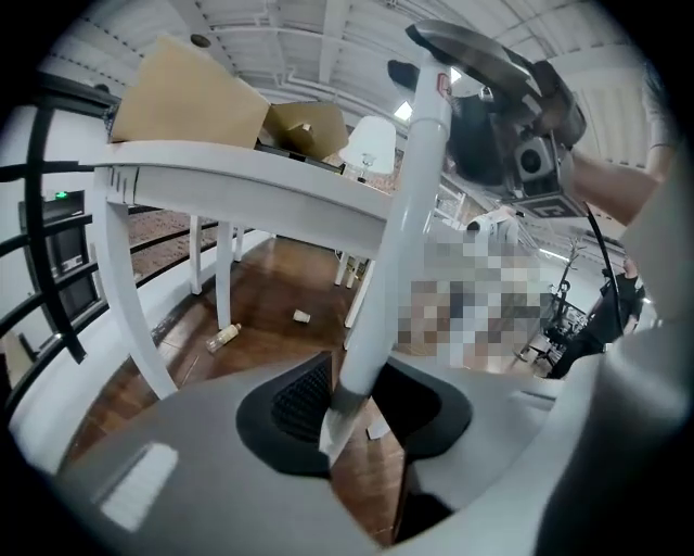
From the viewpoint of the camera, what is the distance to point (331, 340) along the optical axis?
1022 mm

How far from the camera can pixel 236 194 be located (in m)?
0.131

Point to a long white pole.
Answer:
(406,217)

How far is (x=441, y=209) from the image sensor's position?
10.976 feet

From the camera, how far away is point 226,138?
0.174 meters

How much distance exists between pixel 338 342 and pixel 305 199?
1028 millimetres

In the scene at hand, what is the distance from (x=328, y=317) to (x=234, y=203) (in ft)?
3.866

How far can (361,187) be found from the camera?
0.447 ft

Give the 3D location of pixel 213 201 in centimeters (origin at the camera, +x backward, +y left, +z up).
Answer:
(-13.2, 13.8, 7.3)

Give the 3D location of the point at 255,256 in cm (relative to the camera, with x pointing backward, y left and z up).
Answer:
(-182.8, 111.3, 19.1)

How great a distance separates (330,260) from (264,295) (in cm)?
156.5

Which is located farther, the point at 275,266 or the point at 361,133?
the point at 275,266

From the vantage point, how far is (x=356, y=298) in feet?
3.704

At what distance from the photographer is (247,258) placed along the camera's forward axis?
5.611ft

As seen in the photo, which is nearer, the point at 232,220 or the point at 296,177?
the point at 296,177

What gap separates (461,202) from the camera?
2764 millimetres

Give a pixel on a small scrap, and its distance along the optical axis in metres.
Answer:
[300,316], 1.069 metres

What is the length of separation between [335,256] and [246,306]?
2040mm

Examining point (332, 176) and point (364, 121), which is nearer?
point (332, 176)

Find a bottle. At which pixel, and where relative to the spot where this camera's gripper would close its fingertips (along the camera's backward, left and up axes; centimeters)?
(222, 339), offset (-57.8, 64.6, -28.9)
